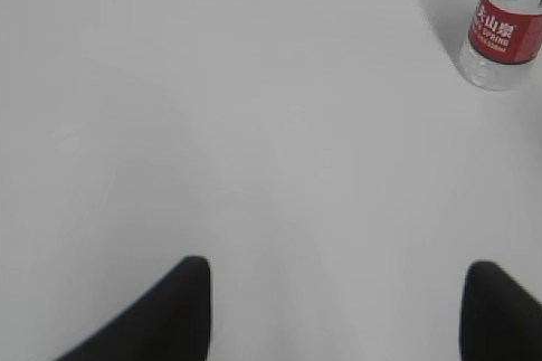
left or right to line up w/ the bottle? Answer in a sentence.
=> Pretty sure it's right.
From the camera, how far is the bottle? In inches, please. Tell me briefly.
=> Roughly 16.0 in from the viewpoint.
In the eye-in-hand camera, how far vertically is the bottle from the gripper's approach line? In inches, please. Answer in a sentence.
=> Moving 0.7 in up aligns it.
